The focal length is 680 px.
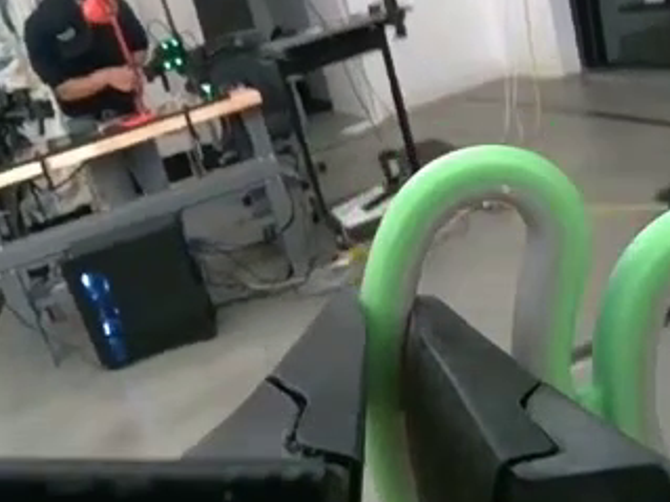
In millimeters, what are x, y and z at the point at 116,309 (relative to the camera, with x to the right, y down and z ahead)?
(-904, 241, 2814)

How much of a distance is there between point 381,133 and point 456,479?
15.200ft

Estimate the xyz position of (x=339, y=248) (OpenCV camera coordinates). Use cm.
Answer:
(1.9, -1.4, 337.7)

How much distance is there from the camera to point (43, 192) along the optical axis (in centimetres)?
321.1

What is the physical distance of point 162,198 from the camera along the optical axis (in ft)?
10.065

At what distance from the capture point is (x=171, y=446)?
7.006 feet

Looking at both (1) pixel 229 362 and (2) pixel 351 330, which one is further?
(1) pixel 229 362

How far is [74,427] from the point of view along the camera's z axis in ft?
7.886

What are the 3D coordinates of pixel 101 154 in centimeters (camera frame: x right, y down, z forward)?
(-98.1, -40.7, 282.3)

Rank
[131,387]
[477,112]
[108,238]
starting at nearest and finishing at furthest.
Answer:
[131,387] → [108,238] → [477,112]

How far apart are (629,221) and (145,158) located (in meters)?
2.144

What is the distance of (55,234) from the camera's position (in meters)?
2.938

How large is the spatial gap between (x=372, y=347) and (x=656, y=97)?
14.795ft

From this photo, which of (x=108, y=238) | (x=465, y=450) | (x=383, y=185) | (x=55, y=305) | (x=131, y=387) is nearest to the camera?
(x=465, y=450)

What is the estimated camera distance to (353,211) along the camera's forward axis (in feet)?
11.792

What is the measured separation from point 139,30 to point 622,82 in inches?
127.44

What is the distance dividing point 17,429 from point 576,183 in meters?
2.619

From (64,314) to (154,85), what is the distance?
1196mm

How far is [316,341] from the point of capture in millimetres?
85

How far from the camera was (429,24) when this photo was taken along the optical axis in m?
4.865

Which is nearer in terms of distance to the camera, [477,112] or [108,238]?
[108,238]

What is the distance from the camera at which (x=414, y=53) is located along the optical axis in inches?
193.78

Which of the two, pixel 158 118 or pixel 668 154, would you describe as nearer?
pixel 158 118
